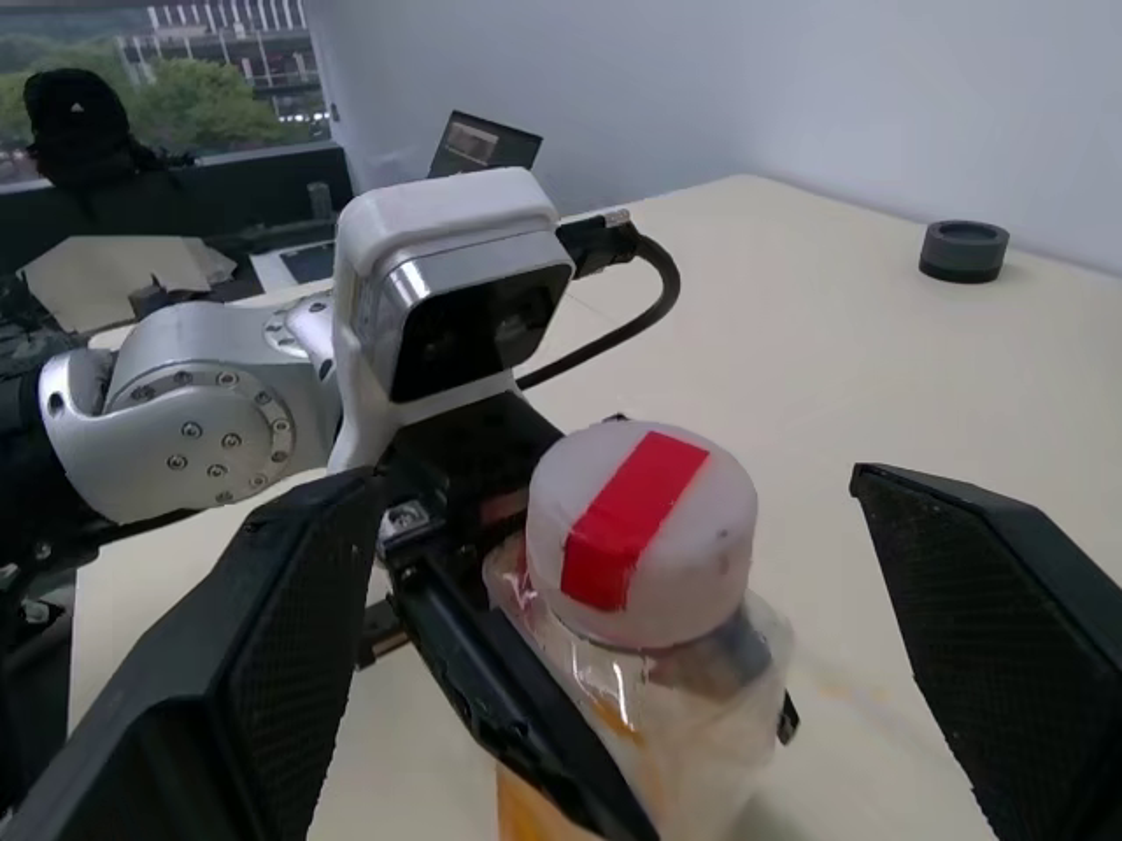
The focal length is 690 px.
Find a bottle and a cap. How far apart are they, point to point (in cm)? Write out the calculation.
Bottle: pixel (621, 582), depth ≈ 11.3 cm
Cap: pixel (640, 521), depth ≈ 11.4 cm
Offset across the image ≈ 1.0 cm
Depth offset = 11.4 - 11.3 = 0.1 cm
Distance = sqrt(offset across the image^2 + depth offset^2) = sqrt(1.0^2 + 0.1^2) = 1.0 cm
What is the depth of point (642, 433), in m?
0.133
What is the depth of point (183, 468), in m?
0.228
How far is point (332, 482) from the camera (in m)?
0.091
